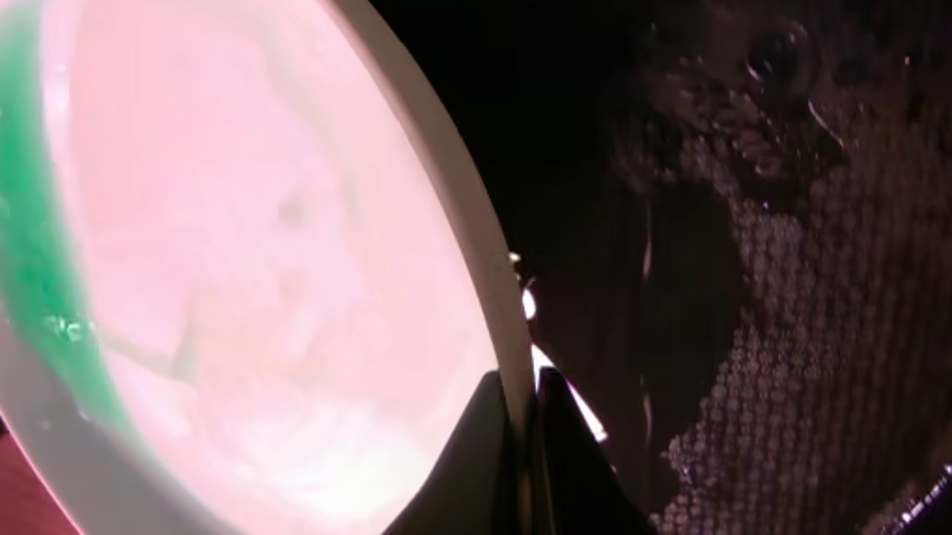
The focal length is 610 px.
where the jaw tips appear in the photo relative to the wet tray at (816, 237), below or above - Below.
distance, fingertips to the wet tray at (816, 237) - 122 mm.
